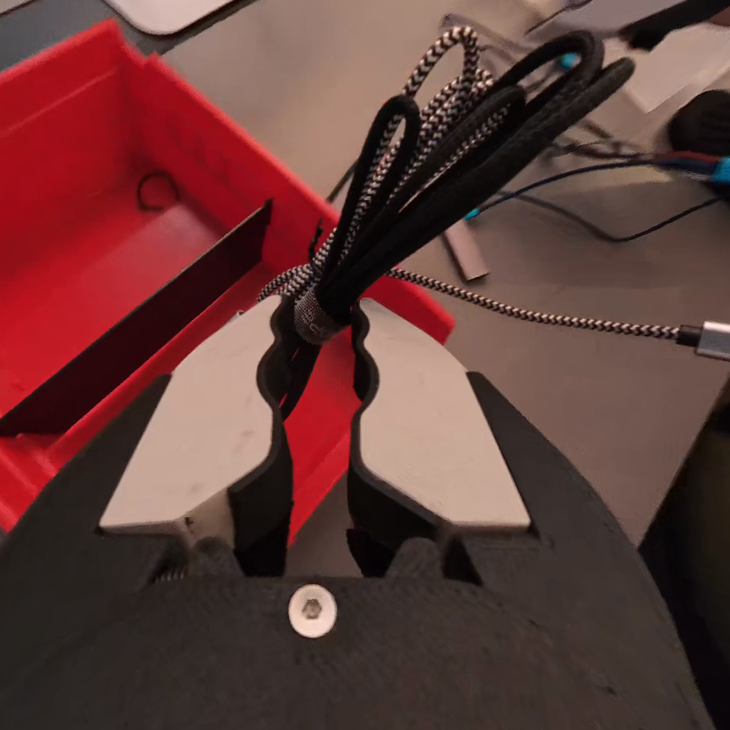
Of the spot at (492, 33) and the spot at (260, 126), the one sitting further away is the spot at (492, 33).
Between the spot at (87, 224) and the spot at (529, 233), the one that comes first in depth is the spot at (87, 224).
Between the spot at (47, 132) and the spot at (674, 437), the lens is nearest to the spot at (47, 132).
Between the spot at (529, 233) and the spot at (47, 132), the distance is 39.1 cm.
The camera sees the spot at (317, 158) at a depth of 34.9 cm.
